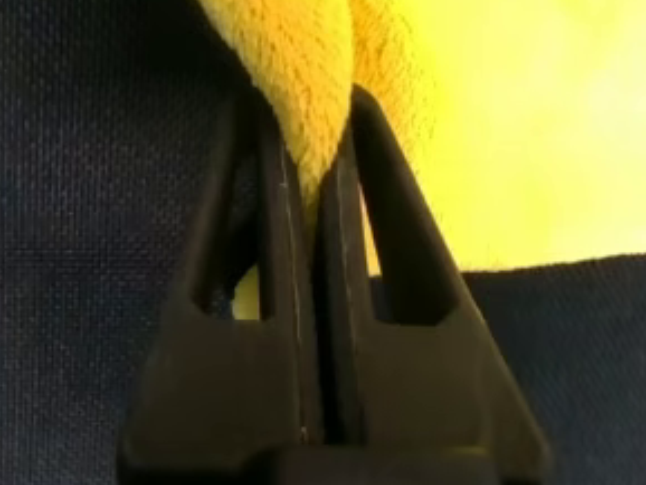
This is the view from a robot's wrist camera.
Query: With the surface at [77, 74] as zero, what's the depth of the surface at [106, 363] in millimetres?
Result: 21 millimeters
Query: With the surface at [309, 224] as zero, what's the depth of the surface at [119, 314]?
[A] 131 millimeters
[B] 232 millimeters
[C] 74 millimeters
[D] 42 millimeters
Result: [D]
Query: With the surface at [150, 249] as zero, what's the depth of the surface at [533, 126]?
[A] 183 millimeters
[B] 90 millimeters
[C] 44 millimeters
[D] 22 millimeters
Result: [D]
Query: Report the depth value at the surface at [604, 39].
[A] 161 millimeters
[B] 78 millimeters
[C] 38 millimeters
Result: [A]
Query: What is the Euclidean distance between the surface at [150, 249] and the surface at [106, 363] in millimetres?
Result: 26 millimeters
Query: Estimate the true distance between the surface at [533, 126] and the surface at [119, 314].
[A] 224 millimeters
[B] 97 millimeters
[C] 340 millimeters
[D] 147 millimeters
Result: [B]
